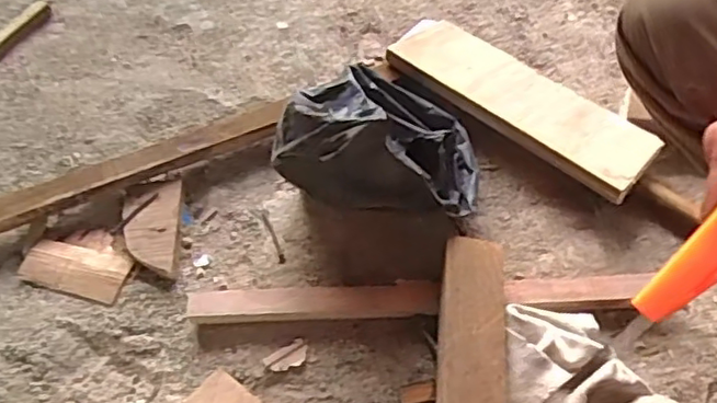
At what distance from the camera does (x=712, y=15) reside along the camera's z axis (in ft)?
1.371

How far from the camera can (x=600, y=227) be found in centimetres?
65.2

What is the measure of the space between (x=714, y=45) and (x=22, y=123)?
687 mm

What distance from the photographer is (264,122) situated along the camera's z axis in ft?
2.359

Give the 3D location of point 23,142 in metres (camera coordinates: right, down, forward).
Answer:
(-0.368, -0.065, 0.732)

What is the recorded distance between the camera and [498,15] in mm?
844

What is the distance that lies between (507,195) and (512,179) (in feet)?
0.064

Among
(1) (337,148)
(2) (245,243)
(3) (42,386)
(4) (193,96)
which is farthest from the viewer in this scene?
(4) (193,96)

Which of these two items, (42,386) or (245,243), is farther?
(245,243)

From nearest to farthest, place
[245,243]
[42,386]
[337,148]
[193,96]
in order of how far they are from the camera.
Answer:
[337,148] → [42,386] → [245,243] → [193,96]

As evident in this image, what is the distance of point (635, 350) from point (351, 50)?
467mm

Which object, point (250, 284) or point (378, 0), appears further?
point (378, 0)

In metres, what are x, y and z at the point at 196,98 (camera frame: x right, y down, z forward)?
(-0.188, -0.121, 0.771)

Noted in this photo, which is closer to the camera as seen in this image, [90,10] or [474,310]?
[474,310]

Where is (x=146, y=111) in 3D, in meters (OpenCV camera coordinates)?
(-0.244, -0.104, 0.762)

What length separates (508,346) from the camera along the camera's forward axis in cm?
53.9

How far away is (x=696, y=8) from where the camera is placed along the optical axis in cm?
42.5

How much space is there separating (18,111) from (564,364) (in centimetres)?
64.1

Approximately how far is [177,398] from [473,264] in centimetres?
27.8

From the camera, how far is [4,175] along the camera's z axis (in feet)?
2.333

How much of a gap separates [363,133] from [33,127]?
1.407 feet

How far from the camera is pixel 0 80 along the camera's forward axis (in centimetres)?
78.5

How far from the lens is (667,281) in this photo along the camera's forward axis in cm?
32.5
